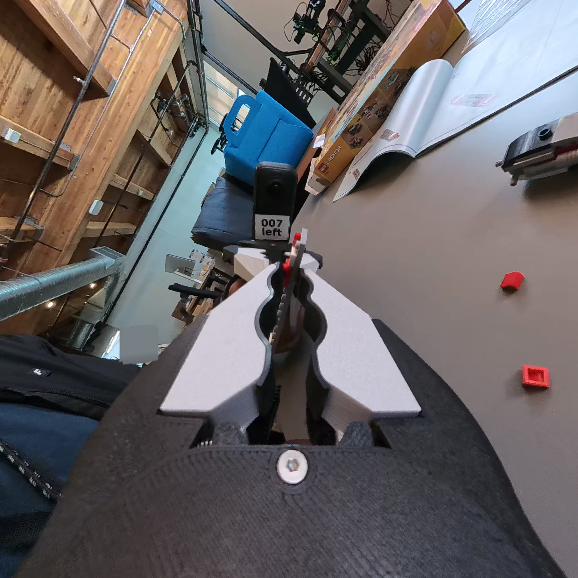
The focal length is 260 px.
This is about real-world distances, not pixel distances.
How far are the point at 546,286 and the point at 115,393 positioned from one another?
1.353ft

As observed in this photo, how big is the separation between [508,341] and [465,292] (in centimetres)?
4.0

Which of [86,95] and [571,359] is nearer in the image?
[571,359]

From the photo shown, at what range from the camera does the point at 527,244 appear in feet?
0.446

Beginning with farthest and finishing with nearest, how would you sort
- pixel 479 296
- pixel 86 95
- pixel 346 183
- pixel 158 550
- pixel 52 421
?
pixel 86 95 → pixel 346 183 → pixel 52 421 → pixel 479 296 → pixel 158 550

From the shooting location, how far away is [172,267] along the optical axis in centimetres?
400.4

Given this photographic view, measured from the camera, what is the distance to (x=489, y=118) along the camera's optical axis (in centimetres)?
20.9

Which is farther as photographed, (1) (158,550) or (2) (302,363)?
(2) (302,363)

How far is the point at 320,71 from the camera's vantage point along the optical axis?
7.603ft

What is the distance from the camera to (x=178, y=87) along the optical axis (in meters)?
5.013

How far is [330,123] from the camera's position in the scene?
0.560 metres

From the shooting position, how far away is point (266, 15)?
3.116 metres

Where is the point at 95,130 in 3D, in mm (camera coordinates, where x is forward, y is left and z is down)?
(3799, 2786, -2289)

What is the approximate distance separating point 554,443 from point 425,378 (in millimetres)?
72

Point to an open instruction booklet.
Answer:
(451, 101)

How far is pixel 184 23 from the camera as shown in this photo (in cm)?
393.1

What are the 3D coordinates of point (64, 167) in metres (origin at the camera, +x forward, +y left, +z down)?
(3.770, 3.214, -1.742)

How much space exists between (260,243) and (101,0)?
5.117 metres
